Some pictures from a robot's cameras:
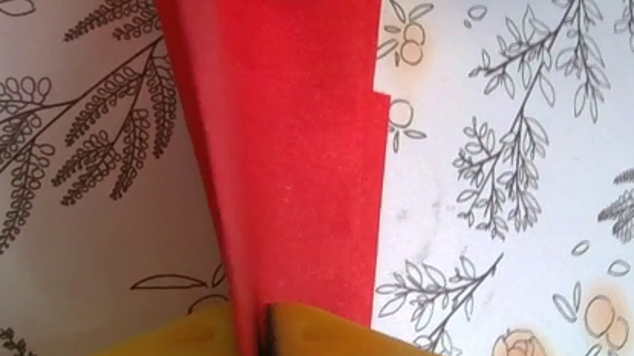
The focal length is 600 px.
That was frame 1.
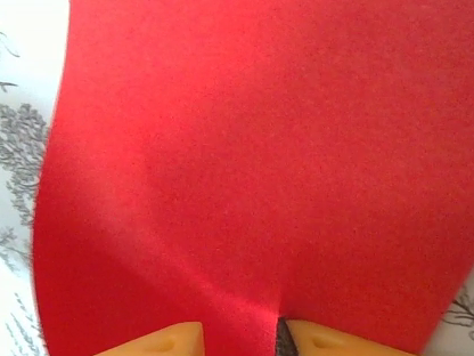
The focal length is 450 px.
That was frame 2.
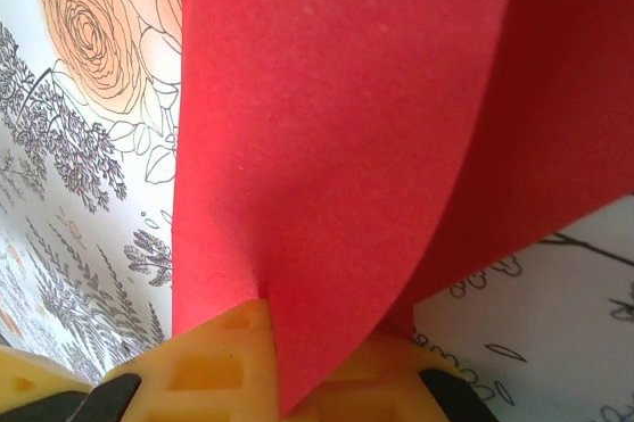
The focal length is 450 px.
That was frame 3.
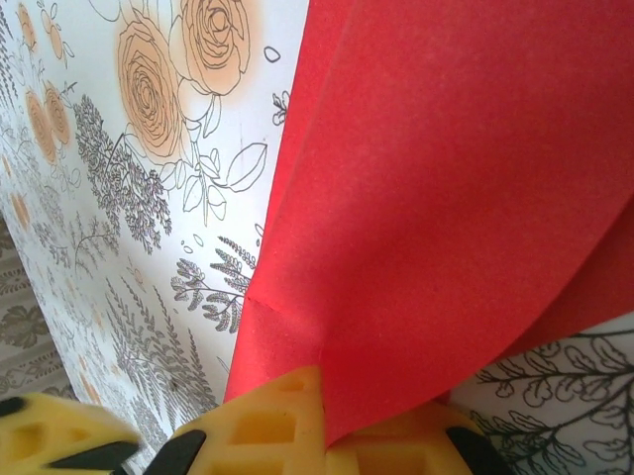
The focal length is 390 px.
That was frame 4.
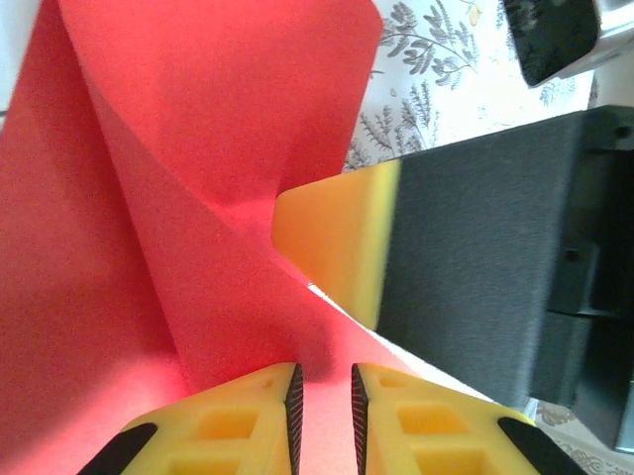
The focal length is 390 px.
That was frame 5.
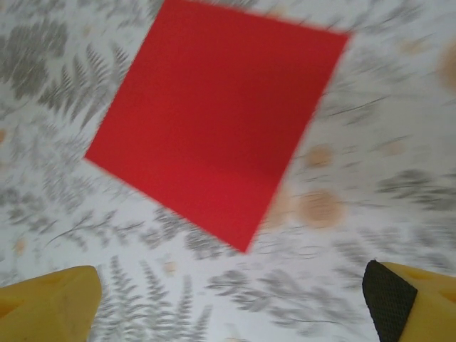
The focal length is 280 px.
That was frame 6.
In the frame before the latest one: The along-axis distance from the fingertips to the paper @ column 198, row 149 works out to 29 mm.
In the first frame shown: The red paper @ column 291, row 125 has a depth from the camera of 106 mm.
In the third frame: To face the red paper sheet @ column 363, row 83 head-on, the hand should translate 10 mm right and 56 mm up.
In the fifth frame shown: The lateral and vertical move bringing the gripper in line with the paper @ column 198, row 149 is 33 mm left and 49 mm up.
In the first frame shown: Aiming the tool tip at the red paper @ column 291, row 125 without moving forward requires 5 mm right and 23 mm up.
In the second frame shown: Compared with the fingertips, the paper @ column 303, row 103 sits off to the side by 9 mm right.
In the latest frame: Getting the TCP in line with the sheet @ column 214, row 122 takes 14 mm left and 8 mm up.
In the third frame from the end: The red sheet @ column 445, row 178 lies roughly 61 mm from the fingertips.
